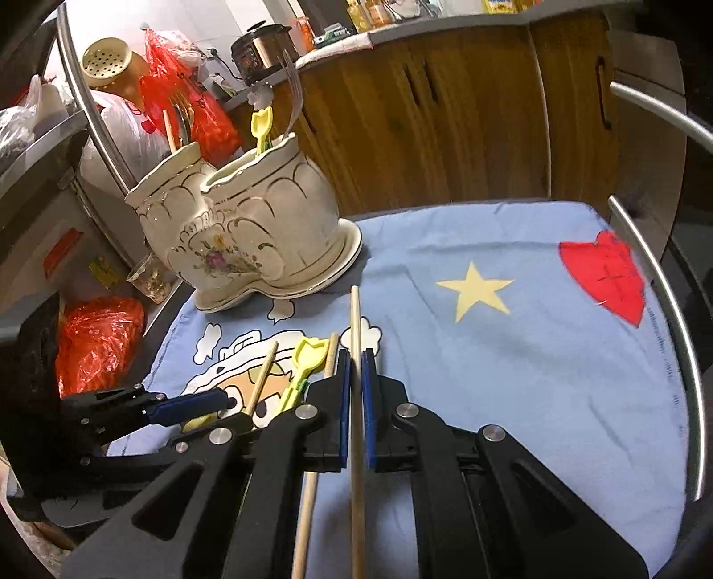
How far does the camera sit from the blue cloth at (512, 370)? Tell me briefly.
Depth: 12.3 centimeters.
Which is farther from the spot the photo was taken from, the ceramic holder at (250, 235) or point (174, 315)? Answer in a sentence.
Point (174, 315) is the farther one.
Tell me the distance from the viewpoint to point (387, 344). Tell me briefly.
About 16.7 centimeters from the camera.
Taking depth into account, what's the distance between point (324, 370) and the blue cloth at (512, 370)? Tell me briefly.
About 11.3 centimeters.
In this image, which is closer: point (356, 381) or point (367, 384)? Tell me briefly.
Looks like point (367, 384).
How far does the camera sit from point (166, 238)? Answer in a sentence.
The depth is 17.9 centimeters.
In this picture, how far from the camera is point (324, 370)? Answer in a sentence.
It's 17.1 centimeters away.
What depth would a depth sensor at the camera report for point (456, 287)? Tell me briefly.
Around 17.5 centimeters.
